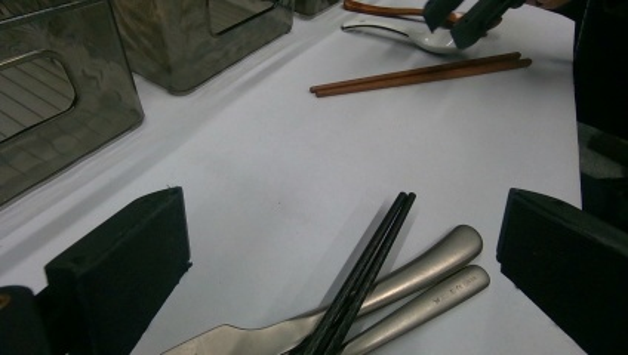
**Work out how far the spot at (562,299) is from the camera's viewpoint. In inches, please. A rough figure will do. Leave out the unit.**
3

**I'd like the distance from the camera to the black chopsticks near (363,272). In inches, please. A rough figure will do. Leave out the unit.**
6

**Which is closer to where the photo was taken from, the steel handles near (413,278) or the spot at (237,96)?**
steel handles near (413,278)

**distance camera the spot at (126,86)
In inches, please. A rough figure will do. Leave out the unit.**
7

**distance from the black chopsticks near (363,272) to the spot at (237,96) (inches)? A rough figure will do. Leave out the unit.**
6

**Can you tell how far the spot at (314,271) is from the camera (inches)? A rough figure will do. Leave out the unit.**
6

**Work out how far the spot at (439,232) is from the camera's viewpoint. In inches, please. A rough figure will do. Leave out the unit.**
7

